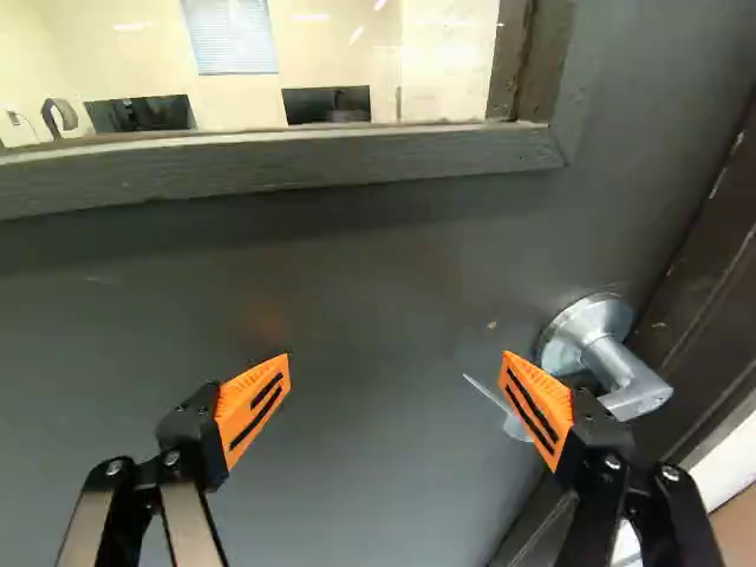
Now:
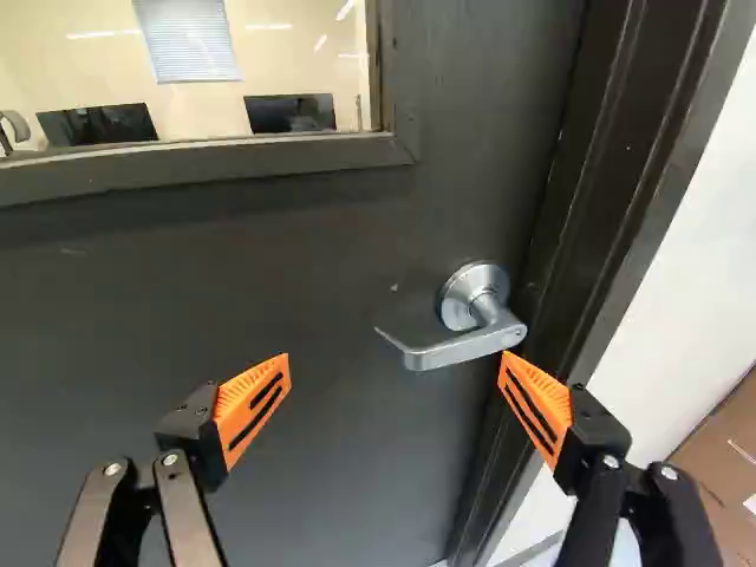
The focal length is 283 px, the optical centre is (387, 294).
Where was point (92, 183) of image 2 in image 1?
[126, 189]
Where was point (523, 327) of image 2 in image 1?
[669, 391]
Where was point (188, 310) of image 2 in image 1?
[242, 351]
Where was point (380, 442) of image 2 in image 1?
[437, 487]
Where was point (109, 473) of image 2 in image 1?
on the gripper
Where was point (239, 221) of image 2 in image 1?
[318, 242]
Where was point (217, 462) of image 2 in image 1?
on the gripper
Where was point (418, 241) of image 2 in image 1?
[535, 269]
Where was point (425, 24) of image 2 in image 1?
out of view
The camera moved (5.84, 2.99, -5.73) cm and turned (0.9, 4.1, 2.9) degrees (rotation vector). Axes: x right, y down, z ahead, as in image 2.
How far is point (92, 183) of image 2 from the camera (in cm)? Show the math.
Match in image 1: (126, 189)
Lens distortion: too large to triangulate
Depth ≈ 15.8 cm
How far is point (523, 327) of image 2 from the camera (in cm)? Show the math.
Match in image 1: (669, 391)
Lens distortion: small
With the camera's turn undone = (669, 391) rotated by (-0.9, -4.1, -2.9) degrees = (637, 376)
Shift in x = 637 - 523 = 114 px
Pixels from centre = 637 - 387 = 250 px
Depth = (focal length × move right - pixels from centre × move ahead) / shift = (283 × 5.84 - 250 × (-5.73)) / 114 = (1652.72 - (-1432.5)) / 114 = 3085.22 / 114 = 27.1 cm
